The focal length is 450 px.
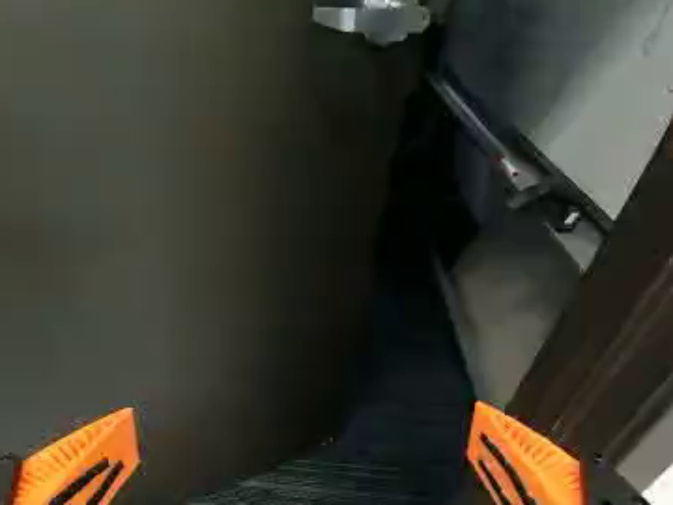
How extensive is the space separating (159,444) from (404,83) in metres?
0.783

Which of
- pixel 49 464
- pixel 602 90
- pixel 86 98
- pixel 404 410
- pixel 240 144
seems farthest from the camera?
pixel 404 410

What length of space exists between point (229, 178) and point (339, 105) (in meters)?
0.188

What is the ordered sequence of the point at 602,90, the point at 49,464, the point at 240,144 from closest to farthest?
the point at 49,464
the point at 240,144
the point at 602,90

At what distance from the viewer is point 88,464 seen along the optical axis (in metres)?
0.134

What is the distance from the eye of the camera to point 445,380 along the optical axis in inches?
57.40

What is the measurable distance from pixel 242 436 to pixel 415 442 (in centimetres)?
53.5

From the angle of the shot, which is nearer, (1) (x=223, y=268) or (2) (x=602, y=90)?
(1) (x=223, y=268)

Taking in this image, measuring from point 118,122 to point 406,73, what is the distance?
40.8 centimetres

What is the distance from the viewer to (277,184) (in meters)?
0.677

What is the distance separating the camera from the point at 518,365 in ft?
4.170

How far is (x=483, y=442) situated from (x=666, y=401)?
0.207 m

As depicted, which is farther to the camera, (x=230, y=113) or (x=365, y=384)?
(x=365, y=384)

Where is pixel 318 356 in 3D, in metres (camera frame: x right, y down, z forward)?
(-0.041, 0.227, 0.951)

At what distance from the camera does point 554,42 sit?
115.7 cm

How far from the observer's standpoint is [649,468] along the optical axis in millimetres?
332

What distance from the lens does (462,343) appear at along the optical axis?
4.970 feet

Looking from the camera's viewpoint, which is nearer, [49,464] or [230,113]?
[49,464]

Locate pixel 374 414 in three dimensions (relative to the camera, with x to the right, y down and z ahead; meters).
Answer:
(0.111, 0.482, 1.290)

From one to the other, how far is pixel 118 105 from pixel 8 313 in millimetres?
312

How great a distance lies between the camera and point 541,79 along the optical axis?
1191 mm

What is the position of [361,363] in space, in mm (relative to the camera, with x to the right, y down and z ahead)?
(79, 367, 1440)

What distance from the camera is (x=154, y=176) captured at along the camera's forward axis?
1.887 ft
